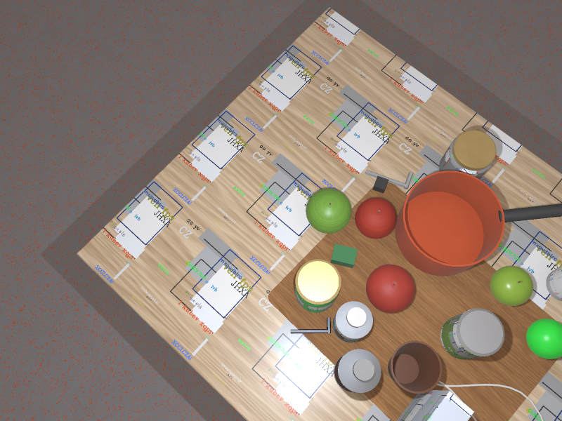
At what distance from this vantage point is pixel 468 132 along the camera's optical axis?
97.4cm

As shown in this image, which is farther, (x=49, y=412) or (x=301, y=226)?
(x=49, y=412)

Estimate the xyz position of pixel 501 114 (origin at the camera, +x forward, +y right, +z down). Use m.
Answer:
(1.789, 0.716, -0.314)

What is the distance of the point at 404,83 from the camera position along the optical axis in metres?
1.12

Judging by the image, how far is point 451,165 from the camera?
98.9 centimetres

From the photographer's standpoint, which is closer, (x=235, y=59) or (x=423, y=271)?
(x=423, y=271)

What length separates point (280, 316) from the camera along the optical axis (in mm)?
982

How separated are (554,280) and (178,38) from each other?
1454mm

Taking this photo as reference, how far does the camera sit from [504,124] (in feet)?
5.83

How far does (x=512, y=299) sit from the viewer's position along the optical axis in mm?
928

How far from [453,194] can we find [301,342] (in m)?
0.40

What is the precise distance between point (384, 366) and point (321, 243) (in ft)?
0.80

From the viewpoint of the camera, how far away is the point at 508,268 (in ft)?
3.10

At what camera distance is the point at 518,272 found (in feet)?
3.06

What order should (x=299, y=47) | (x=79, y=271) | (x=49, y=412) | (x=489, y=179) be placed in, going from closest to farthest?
1. (x=489, y=179)
2. (x=299, y=47)
3. (x=49, y=412)
4. (x=79, y=271)

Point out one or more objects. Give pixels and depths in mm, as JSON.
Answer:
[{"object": "jar", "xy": [469, 154], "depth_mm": 962}, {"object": "block", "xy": [343, 255], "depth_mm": 983}]

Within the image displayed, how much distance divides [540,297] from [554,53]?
3.933ft

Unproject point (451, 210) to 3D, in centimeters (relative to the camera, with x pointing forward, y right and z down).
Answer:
(102.9, 31.8, -0.1)
